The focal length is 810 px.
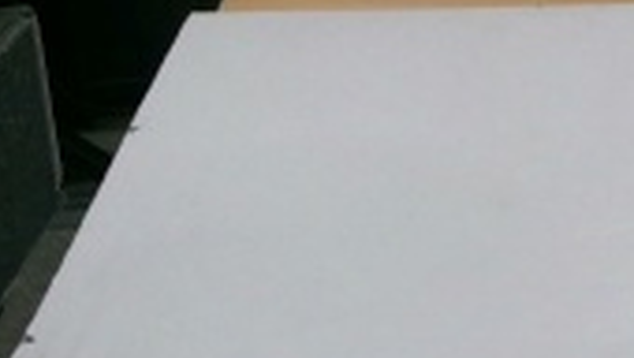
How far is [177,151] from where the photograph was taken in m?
0.366

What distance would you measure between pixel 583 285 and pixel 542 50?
179 millimetres

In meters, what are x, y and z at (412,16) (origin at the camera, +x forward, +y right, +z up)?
(0.464, 0.056, 0.095)

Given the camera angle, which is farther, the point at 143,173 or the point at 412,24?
the point at 412,24

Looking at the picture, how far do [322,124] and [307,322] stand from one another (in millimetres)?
123

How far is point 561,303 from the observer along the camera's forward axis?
0.269 meters

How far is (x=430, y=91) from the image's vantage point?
39.1cm

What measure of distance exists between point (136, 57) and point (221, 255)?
136.9 centimetres

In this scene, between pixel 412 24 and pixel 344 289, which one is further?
pixel 412 24

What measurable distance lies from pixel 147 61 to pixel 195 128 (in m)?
1.283

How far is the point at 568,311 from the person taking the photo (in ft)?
0.871

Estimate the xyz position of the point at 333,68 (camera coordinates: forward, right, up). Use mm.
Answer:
(419, 9, 58)

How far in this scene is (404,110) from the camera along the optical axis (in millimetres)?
380

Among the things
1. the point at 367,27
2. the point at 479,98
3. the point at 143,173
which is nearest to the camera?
the point at 143,173

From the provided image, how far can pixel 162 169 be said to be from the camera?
0.356m

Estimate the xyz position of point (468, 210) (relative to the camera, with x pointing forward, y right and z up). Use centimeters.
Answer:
(31.3, 5.8, -1.2)

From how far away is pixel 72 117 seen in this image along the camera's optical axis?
1625mm

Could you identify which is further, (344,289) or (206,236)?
(206,236)

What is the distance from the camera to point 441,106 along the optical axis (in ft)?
1.244

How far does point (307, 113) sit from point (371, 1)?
186 millimetres

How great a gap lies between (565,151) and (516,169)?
0.025 metres

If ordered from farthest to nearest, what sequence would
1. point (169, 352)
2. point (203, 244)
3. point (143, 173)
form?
point (143, 173), point (203, 244), point (169, 352)

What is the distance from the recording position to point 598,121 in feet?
1.173
